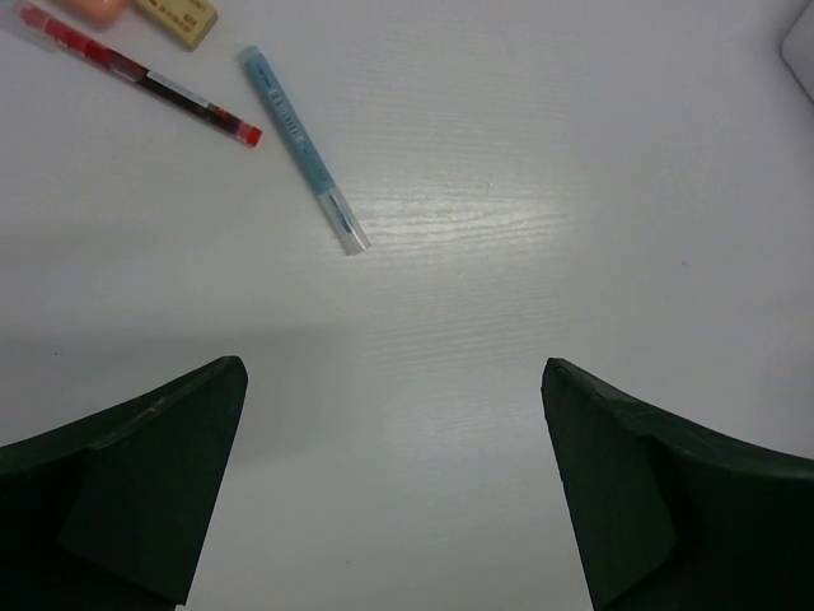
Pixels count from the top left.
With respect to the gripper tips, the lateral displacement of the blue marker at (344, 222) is 3.1 centimetres left.
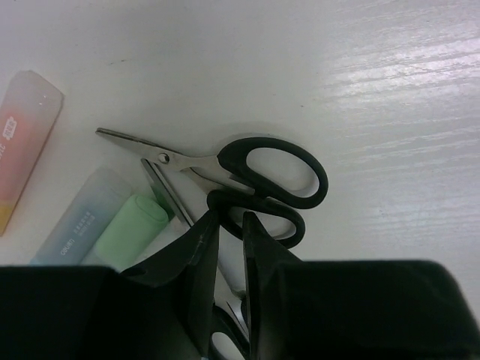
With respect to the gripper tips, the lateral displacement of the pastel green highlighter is 4.5 centimetres left.
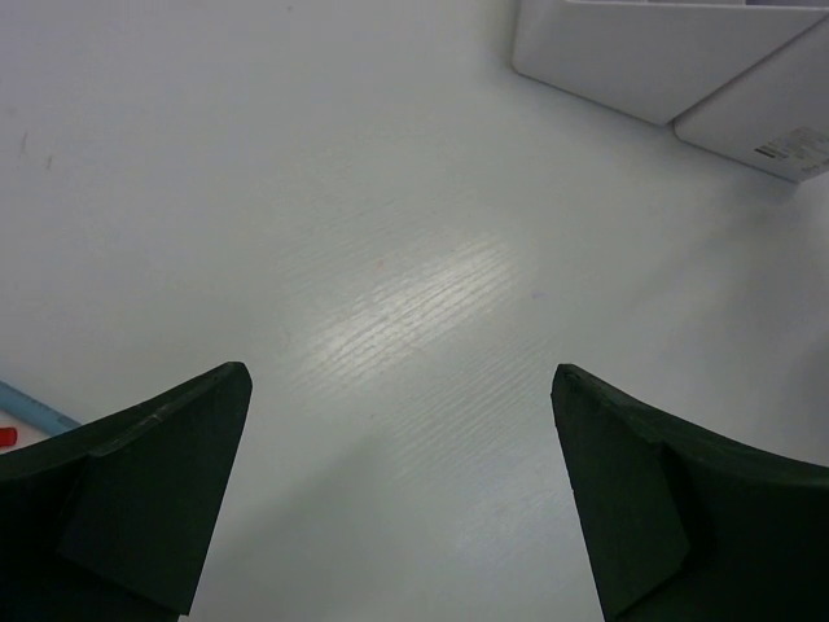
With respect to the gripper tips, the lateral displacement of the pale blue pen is 18.9 centimetres left.
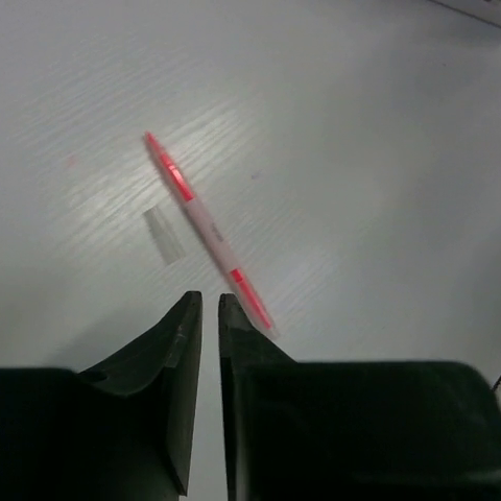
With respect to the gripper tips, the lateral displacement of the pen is 0.7 centimetres left.
